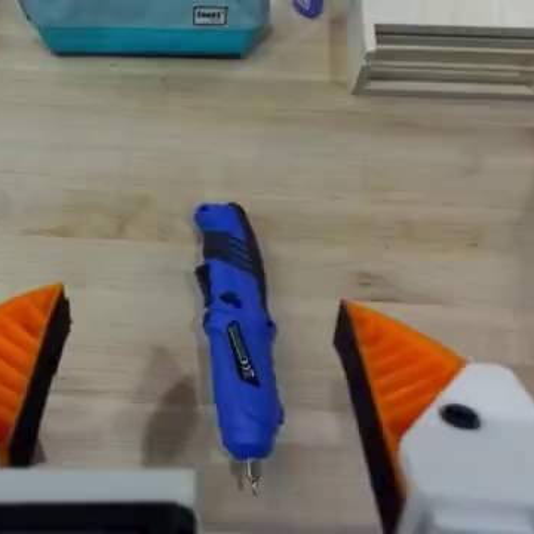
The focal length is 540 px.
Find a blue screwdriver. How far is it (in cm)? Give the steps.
Position in the image: (232, 276)
Edge pixels: (221, 203), (259, 464)
Apparent span = √((259 − 221)² + (464 − 203)²) = 264 px
Real span ≈ 20.6 cm
Distance from the camera = focal length × real span ÷ apparent span = 540 × 20.6 ÷ 264 = 42.1 cm
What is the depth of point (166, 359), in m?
0.444
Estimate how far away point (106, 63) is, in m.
0.560
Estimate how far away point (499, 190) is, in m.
0.496
